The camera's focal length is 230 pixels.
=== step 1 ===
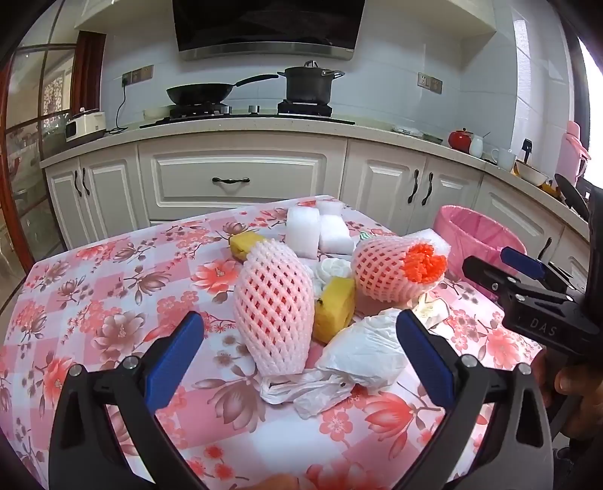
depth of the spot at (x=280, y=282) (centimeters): 18
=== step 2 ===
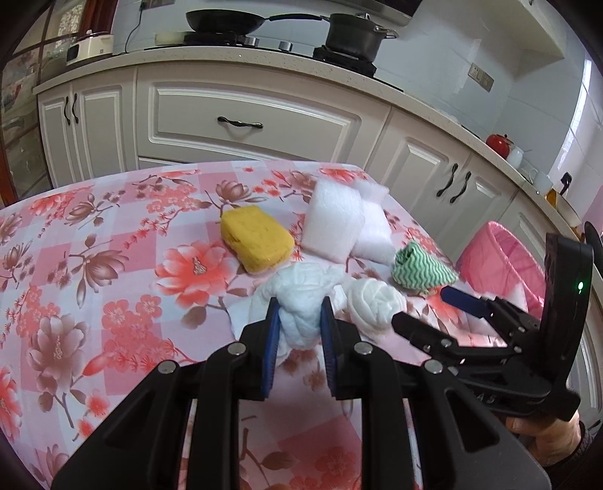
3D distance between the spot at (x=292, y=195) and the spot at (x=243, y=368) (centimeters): 28
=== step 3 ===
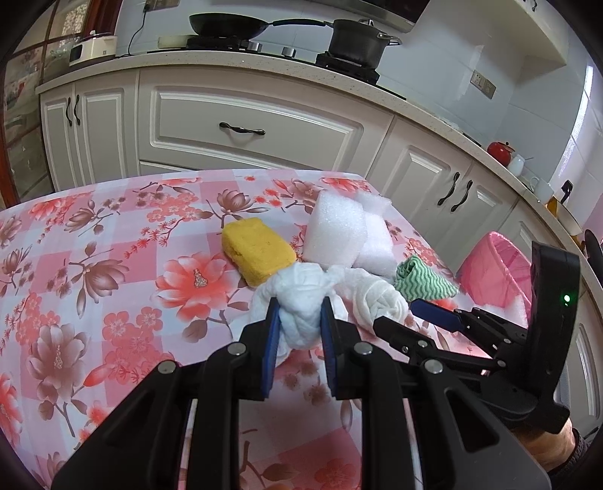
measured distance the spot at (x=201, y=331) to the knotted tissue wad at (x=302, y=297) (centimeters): 10
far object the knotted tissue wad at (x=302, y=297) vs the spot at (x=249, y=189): spot at (x=249, y=189)
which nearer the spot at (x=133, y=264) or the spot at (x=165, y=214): spot at (x=133, y=264)
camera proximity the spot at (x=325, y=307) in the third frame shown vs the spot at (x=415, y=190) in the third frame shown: spot at (x=325, y=307) in the third frame shown
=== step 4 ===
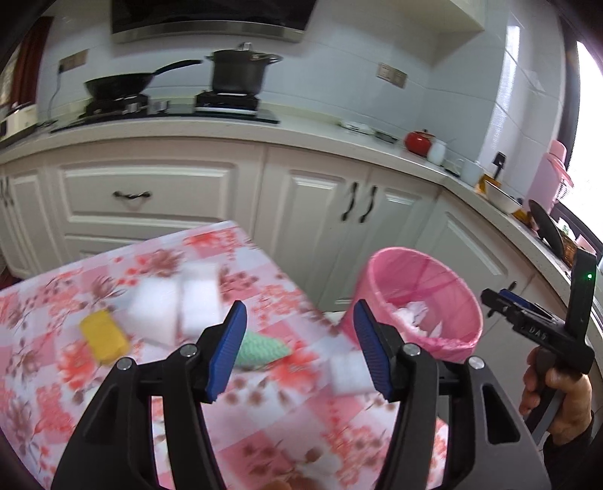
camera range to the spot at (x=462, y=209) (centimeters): 59
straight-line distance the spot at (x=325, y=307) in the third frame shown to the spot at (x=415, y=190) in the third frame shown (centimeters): 65
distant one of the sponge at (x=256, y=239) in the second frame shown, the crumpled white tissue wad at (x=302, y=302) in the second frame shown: sponge
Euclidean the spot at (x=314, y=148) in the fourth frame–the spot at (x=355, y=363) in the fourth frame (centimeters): 47
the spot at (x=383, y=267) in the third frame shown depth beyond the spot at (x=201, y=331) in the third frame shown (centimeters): 9
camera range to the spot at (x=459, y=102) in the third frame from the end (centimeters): 83
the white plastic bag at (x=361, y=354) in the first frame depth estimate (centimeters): 17
